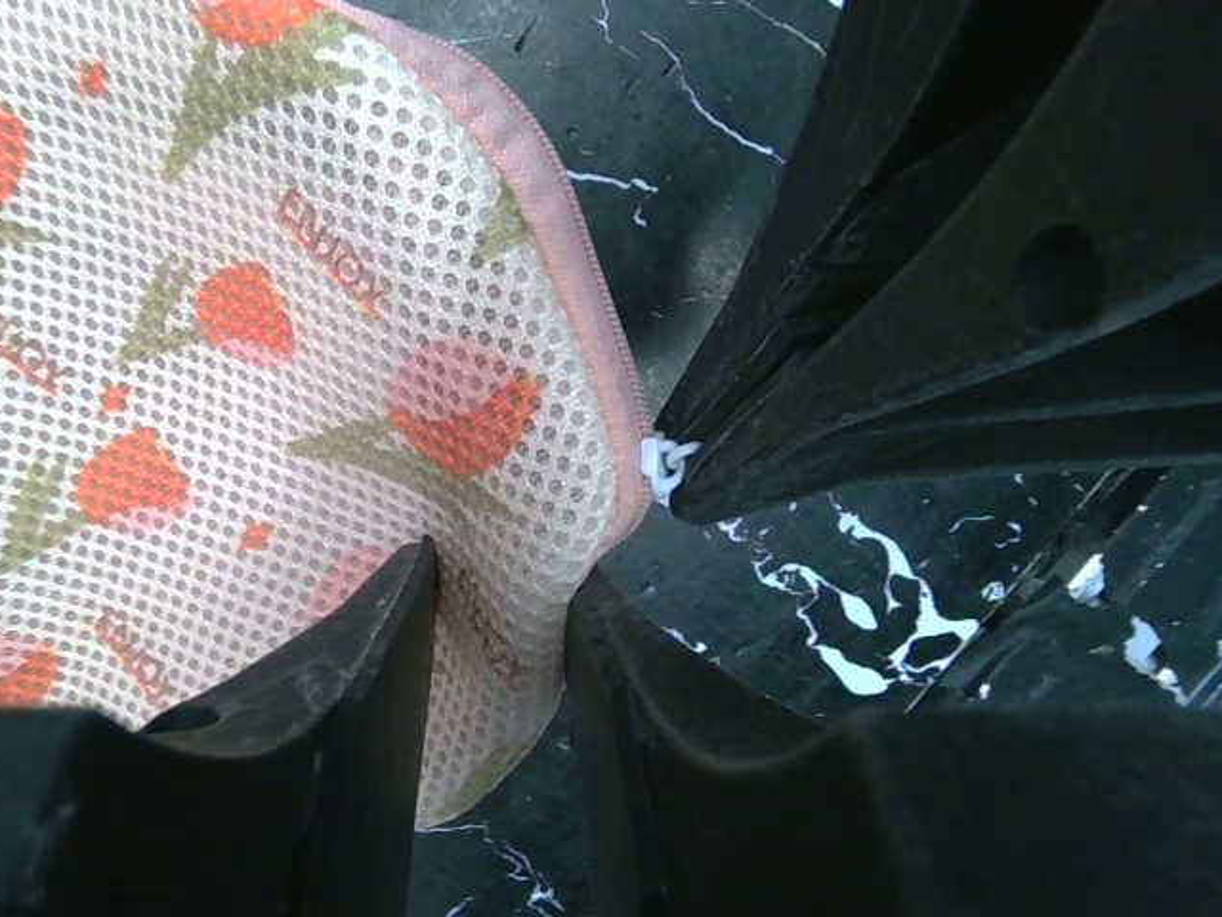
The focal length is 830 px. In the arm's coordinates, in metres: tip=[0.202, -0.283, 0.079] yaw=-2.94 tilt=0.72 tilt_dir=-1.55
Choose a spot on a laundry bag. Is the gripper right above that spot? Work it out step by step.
Laundry bag: at (94, 325)
Spot straight below the gripper: (495, 570)
Error right in the picture ≈ -0.070 m
Error up in the picture ≈ 0.044 m
Picture right, in the arm's axes = (cos(yaw), sin(yaw)) = (cos(-2.94), sin(-2.94)) = (-0.980, -0.200)
Picture up, in the arm's axes = (-sin(yaw), cos(yaw)) = (0.200, -0.980)
Move = error right × picture right + error up × picture up = -0.070 × (-0.980, -0.200) + 0.044 × (0.200, -0.980) = (0.077, -0.029) m
Target = tip + move = (0.202, -0.283) + (0.077, -0.029) = (0.279, -0.312) m
Distance to move = √(0.077² + (-0.029)²) = 0.082 m
Lined up (within 0.02 m)? 0.082 ≥ 0.02, so no
